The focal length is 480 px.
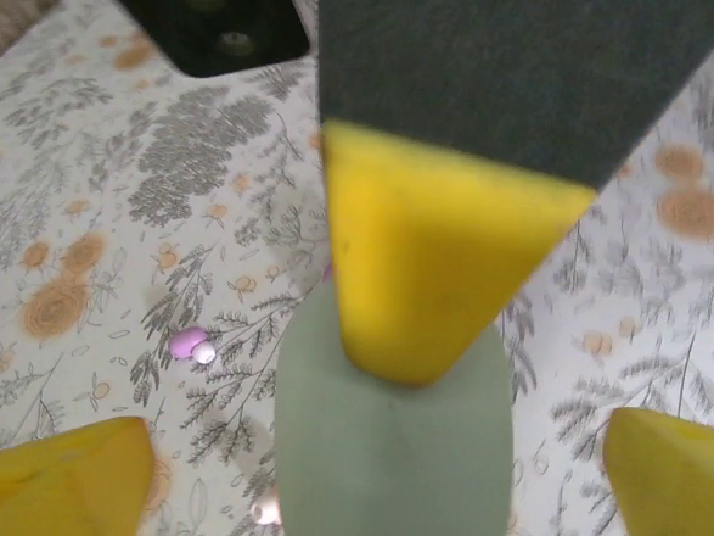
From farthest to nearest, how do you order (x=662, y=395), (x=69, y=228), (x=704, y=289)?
(x=69, y=228), (x=704, y=289), (x=662, y=395)

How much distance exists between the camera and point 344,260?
6.7cm

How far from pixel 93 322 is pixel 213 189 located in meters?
0.120

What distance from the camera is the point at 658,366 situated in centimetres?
22.8

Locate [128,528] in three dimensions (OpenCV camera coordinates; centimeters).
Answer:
(-4.2, 4.7, 8.7)

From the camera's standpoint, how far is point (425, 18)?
61mm

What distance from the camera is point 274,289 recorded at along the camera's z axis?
291 mm

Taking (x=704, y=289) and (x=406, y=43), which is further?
(x=704, y=289)

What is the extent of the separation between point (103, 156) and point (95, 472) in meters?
0.377

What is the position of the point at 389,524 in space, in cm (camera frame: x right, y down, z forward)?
(0.6, 4.3, 7.9)

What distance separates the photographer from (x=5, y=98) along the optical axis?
1.532 ft

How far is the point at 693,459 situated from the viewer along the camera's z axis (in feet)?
0.224

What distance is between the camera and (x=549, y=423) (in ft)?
0.732

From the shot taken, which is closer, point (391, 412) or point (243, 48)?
point (391, 412)

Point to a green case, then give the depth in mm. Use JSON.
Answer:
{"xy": [394, 458], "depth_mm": 78}

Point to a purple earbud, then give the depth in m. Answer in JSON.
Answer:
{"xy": [192, 345], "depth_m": 0.266}

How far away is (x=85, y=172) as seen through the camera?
38.3 centimetres

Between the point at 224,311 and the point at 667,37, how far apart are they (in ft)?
0.873

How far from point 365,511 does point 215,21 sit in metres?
0.116
